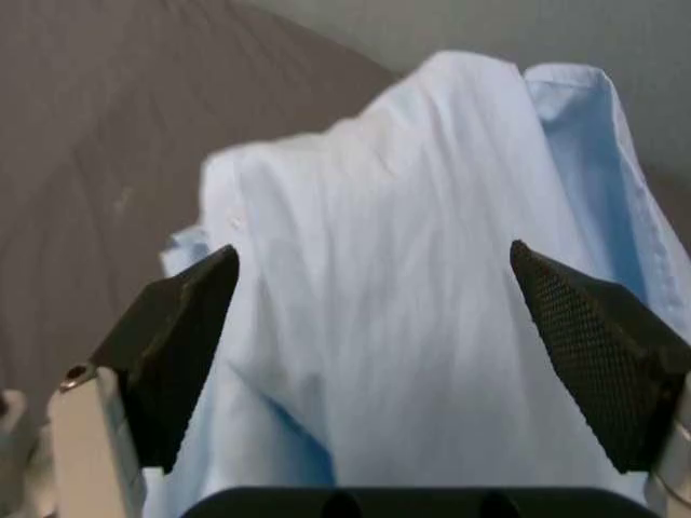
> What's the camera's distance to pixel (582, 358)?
9.0 cm
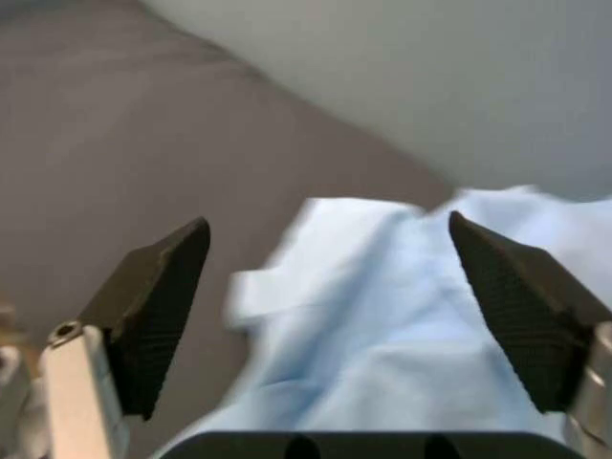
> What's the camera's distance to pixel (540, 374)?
7.9 cm
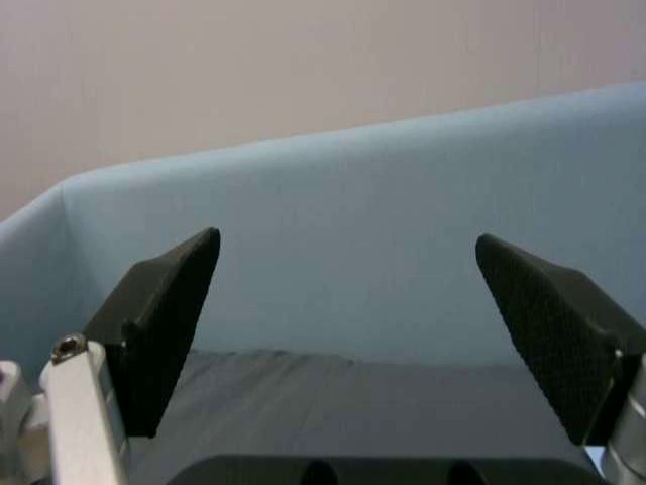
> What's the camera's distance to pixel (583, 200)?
54.5 cm
